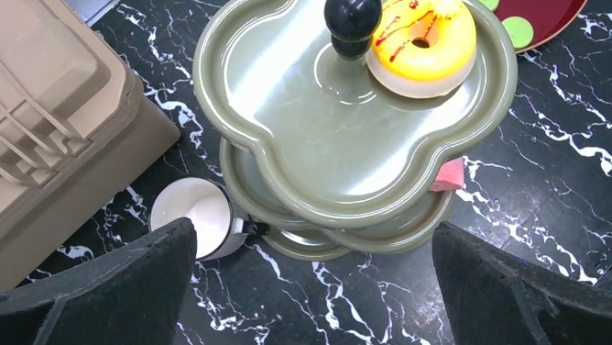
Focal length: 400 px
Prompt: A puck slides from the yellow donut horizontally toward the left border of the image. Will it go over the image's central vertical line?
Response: Yes.

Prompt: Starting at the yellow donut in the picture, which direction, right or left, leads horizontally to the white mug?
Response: Left.

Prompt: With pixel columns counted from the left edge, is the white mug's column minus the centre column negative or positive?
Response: Negative.

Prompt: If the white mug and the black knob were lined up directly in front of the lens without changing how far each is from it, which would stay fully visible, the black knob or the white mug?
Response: The black knob.

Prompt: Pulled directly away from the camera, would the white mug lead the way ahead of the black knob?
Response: Yes.

